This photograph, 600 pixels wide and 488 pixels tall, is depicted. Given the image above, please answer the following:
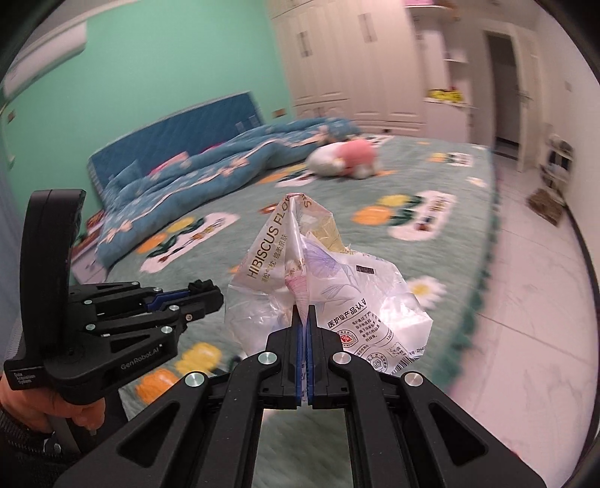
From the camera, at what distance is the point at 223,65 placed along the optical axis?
1.70 m

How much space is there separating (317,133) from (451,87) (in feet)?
5.79

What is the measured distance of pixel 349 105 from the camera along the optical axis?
2.03 metres

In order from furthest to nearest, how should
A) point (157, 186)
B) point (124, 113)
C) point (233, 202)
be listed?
point (124, 113) > point (157, 186) > point (233, 202)

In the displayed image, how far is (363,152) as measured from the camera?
0.68m

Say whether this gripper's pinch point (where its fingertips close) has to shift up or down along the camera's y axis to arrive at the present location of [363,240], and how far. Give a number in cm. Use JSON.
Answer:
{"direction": "up", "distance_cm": 6.5}

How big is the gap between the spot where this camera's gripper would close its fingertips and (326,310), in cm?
1.5

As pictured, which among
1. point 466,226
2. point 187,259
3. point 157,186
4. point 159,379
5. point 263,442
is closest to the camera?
point 263,442

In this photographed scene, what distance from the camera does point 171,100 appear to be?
1534mm

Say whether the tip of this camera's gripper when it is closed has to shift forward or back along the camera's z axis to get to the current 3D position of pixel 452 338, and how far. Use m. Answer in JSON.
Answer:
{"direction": "forward", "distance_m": 0.105}

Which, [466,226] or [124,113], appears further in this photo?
[124,113]

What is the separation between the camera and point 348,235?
0.47 meters

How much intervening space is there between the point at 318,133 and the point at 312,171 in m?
0.45

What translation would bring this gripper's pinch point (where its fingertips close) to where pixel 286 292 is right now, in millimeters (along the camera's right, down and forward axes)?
(-8, -14, 6)

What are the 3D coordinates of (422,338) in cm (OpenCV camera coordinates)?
(7.8, 5.3, 12.5)

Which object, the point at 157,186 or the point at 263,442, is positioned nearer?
the point at 263,442

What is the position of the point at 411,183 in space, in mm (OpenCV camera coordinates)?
(335, -210, 610)

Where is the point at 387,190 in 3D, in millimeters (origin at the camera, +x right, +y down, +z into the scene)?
(248, -179, 603)

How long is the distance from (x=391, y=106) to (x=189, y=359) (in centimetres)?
235.3

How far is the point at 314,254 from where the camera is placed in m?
0.13

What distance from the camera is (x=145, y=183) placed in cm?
103.9

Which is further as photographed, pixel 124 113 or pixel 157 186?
pixel 124 113

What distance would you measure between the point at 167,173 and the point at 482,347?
1.40 metres

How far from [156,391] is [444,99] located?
8.052 feet

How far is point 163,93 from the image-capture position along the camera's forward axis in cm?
144.3

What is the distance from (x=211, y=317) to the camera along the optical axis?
1.225 feet

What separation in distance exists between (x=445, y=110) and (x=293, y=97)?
1.80 metres
